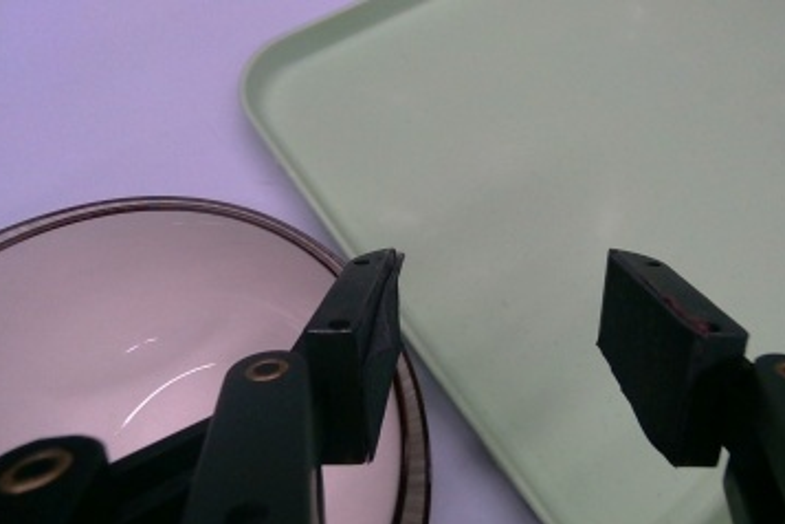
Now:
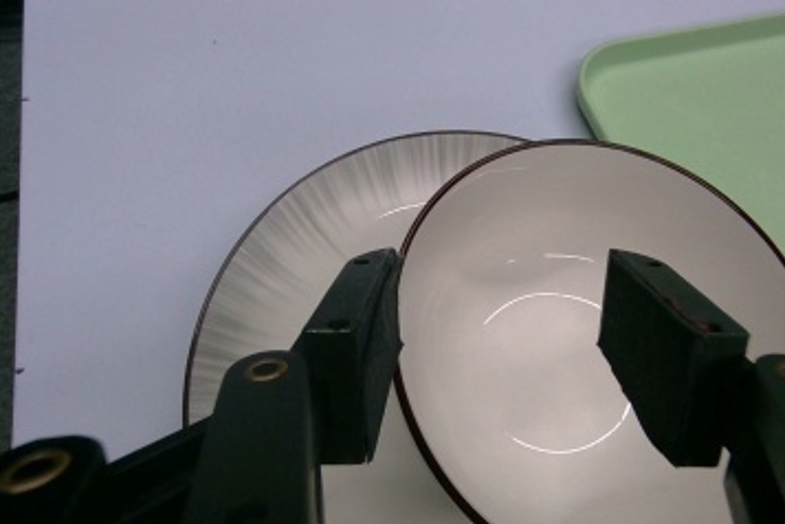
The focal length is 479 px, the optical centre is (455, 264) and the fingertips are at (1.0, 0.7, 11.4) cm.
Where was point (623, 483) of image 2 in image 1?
out of view
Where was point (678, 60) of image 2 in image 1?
[369, 36]
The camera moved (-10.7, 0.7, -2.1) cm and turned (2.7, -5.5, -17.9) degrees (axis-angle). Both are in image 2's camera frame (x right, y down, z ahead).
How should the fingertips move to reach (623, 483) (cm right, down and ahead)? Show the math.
In image 1: out of view, so can't triangulate
Depth by eye: about 15.9 cm
Right of the camera = (x - centre x) * depth / focal length = (623 - 455) * 15.9 / 479 = 5.6 cm
Down from the camera = (y - centre y) * depth / focal length = (483 - 264) * 15.9 / 479 = 7.3 cm
From the fingertips = (right, down, depth) - fingertips = (5.6, 7.3, 15.9) - (1.0, 0.7, 11.4) = (4.6, 6.6, 4.5) cm
Is that point where the fingertips would close? no
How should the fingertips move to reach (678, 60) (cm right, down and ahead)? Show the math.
In image 1: (369, 36)
Lens distortion: small
With the camera's turn undone = (369, 36) rotated by (-2.7, 5.5, 17.9) degrees = (485, 56)
Parallax in x = 485 - 678 = -193 px
Pixels from centre = 485 - 455 = 30 px
Depth = (focal length * move right - pixels from centre * move ahead) / parallax = (479 * (-10.7) - 30 * (-2.1)) / (-193) = (-5125.3 - (-63)) / (-193) = -5062.3 / (-193) = 26.2 cm
Right of the camera: about 12.4 cm
Down from the camera: about -11.3 cm
From the fingertips = (right, down, depth) - fingertips = (12.4, -11.3, 26.2) - (1.0, 0.7, 11.4) = (11.4, -12.0, 14.8) cm
Is that point where the fingertips would close? no
